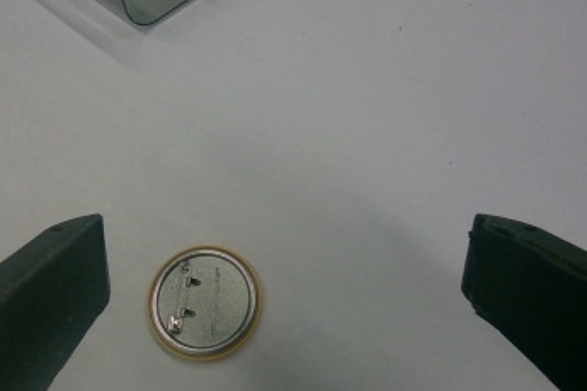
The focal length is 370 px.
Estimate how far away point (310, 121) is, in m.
0.186
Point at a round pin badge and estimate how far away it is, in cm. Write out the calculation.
Pixel: (203, 305)
Edges: (204, 247), (204, 359)
Span in the image = 359 - 247 = 112 px
True span ≈ 4.4 cm
Distance from the camera = focal length × true span / span in the image = 370 × 4.4 / 112 = 14.5 cm
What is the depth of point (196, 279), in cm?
15.1
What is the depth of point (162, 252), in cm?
15.7
